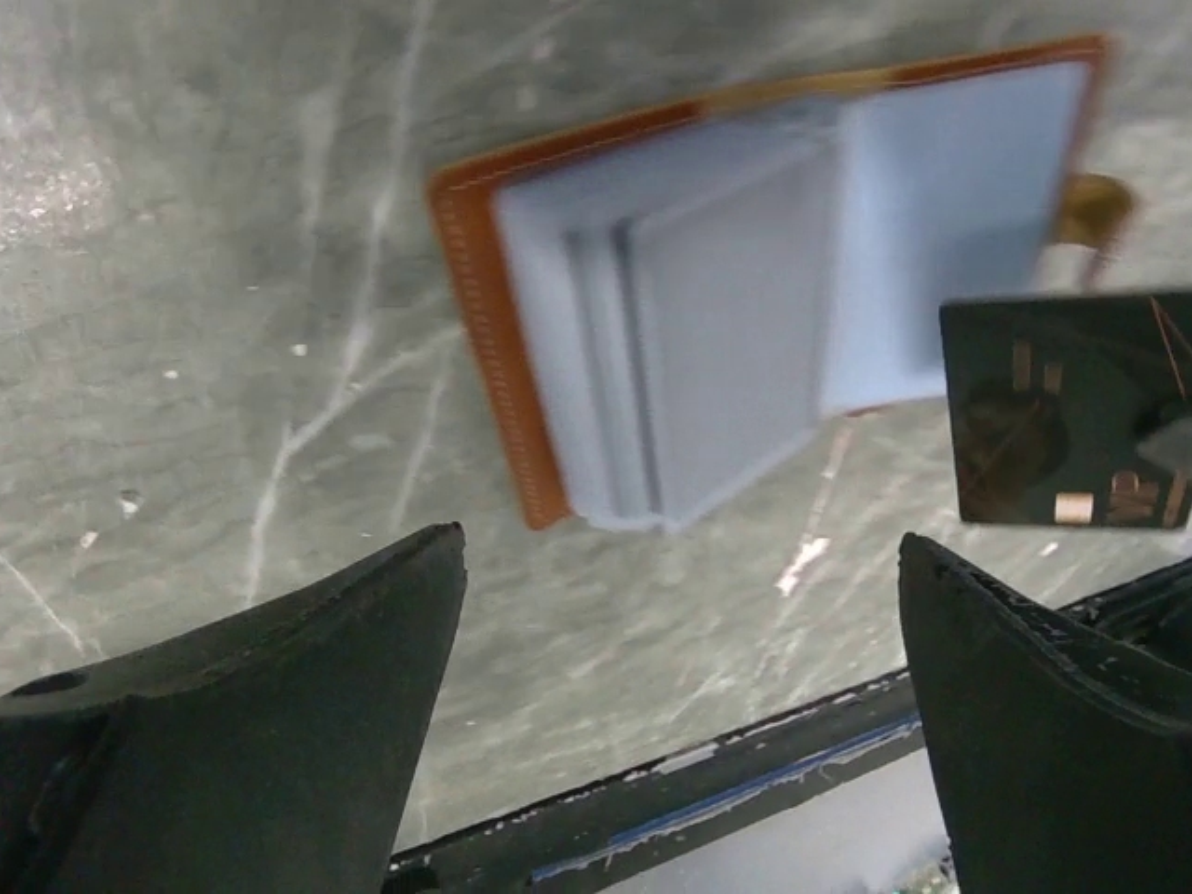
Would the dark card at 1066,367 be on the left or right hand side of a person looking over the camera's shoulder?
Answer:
Right
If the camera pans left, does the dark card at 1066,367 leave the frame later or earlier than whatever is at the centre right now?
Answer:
Earlier
